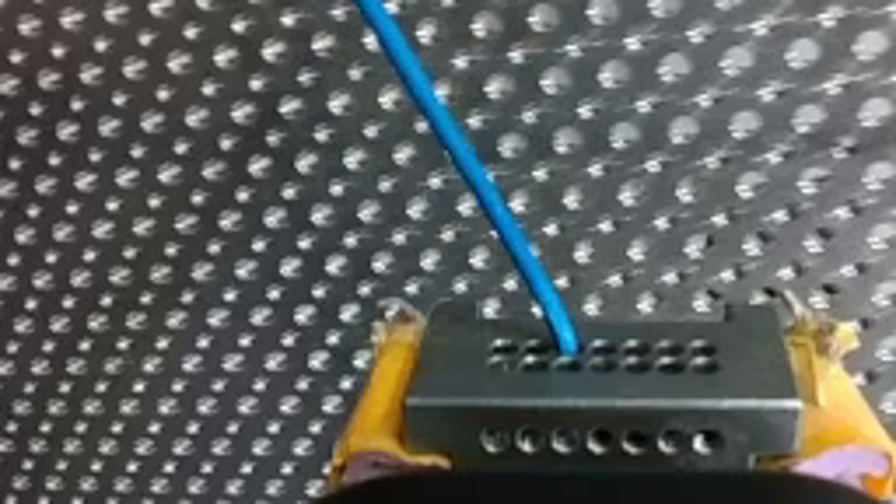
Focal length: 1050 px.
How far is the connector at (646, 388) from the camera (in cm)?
12.2
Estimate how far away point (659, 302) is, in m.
0.365
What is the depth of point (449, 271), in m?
0.381
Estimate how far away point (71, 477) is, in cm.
48.6
